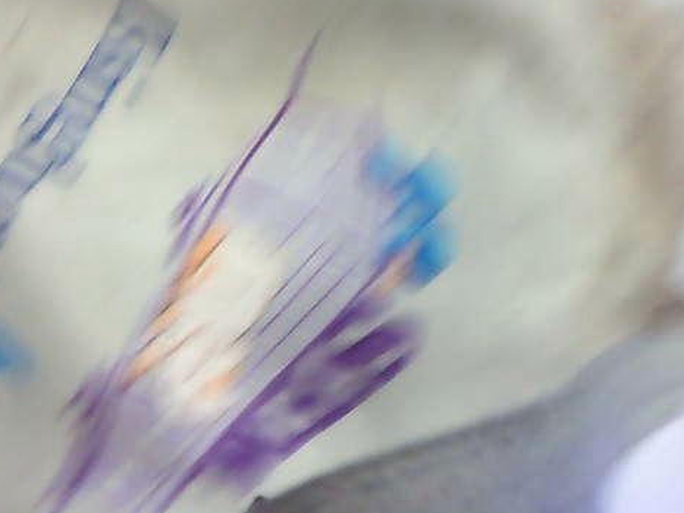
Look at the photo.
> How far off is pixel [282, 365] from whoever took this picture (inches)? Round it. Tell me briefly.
In this image, the depth of pixel [282, 365] is roughly 9 in.
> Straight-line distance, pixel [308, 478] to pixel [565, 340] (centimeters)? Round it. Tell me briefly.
distance from pixel [308, 478] to pixel [565, 340] is roughly 11 cm
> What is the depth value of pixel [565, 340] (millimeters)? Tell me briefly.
The estimated depth of pixel [565, 340] from the camera is 267 mm.
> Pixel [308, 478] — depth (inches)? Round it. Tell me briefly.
Pixel [308, 478] sits 10 in from the camera.
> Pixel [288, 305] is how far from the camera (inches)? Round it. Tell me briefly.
Pixel [288, 305] has a depth from the camera of 9 in.
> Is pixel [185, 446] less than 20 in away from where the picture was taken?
yep
